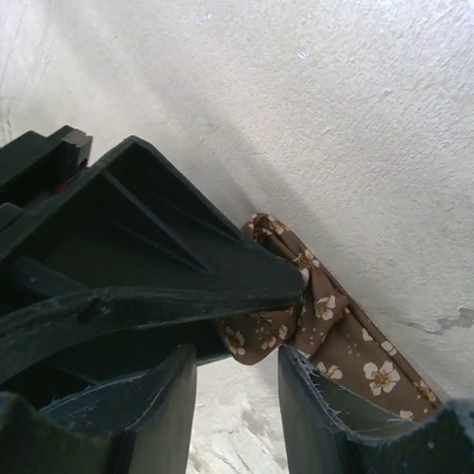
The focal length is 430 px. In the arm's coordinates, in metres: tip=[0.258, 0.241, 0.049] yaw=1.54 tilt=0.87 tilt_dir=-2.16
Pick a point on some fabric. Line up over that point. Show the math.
Fabric: pixel (324, 326)
Spot straight below the gripper: (309, 306)
Error right in the picture ≈ 0.013 m
Error up in the picture ≈ -0.001 m
Picture right, in the arm's axes = (cos(yaw), sin(yaw)) = (cos(1.54), sin(1.54)) = (0.031, 1.000)
Picture up, in the arm's axes = (-sin(yaw), cos(yaw)) = (-1.000, 0.031)
Move = error right × picture right + error up × picture up = 0.013 × (0.031, 1.000) + (-0.001) × (-1.000, 0.031) = (0.001, 0.013) m
New position = tip + move = (0.258, 0.241) + (0.001, 0.013) = (0.259, 0.254) m
Distance to move = √(0.001² + 0.013²) = 0.013 m
Lined up before moving (within 0.02 m)? 0.013 < 0.02, so yes
